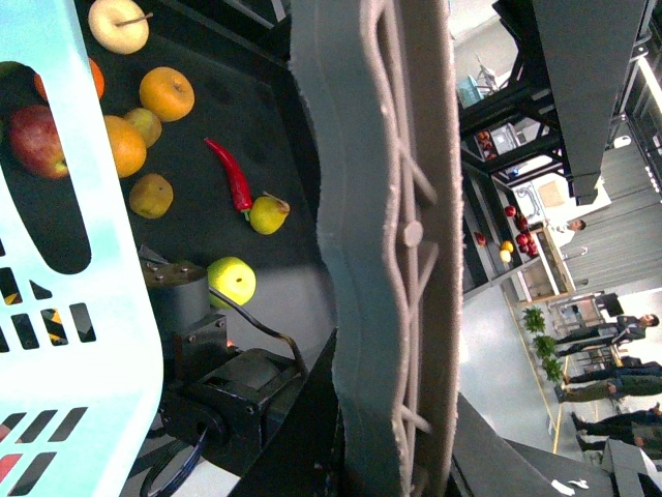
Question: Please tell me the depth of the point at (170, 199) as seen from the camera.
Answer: 58.0 cm

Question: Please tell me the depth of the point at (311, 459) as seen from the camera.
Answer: 6.2 cm

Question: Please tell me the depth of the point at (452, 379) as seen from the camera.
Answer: 6.4 cm

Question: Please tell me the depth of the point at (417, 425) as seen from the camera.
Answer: 6.2 cm

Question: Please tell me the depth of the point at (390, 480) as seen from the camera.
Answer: 6.0 cm

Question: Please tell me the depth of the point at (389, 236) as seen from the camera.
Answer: 6.1 cm

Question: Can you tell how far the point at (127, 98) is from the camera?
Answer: 59.7 cm

